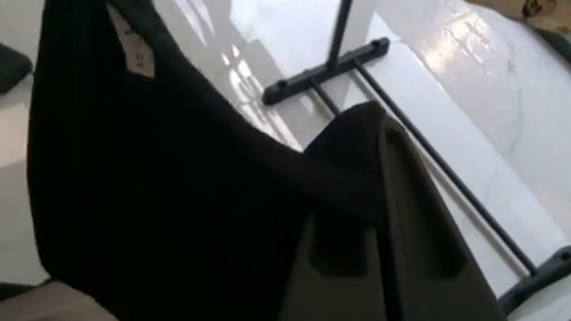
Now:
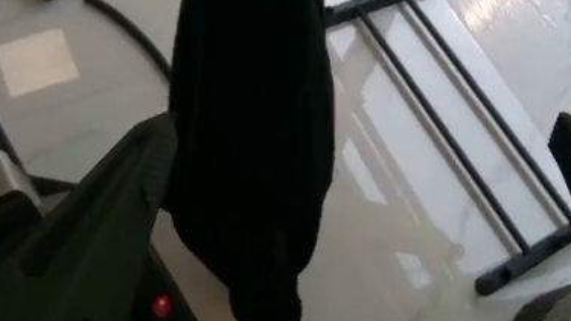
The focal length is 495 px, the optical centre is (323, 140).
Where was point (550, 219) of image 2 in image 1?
[513, 271]
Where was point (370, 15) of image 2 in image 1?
[322, 86]
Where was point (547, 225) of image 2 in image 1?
[511, 278]
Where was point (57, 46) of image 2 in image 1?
[13, 138]
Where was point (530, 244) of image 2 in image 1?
[494, 300]
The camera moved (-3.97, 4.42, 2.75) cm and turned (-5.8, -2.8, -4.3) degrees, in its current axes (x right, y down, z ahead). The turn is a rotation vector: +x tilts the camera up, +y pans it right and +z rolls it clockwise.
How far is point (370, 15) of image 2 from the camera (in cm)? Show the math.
Same point in image 1: (322, 86)
Lens distortion: small
With the camera's turn undone = (322, 86) rotated by (5.8, 2.8, 4.3) degrees = (352, 35)
Disparity in y = 35 - 15 = 20 px
Pixels from centre = 35 - 140 = -105 px
Depth = (focal length * move down - pixels from centre * move ahead) / disparity = (495 * 4.42 - (-105) * 2.75) / 20 = (2187.9 - (-288.75)) / 20 = 2476.65 / 20 = 123.8 cm
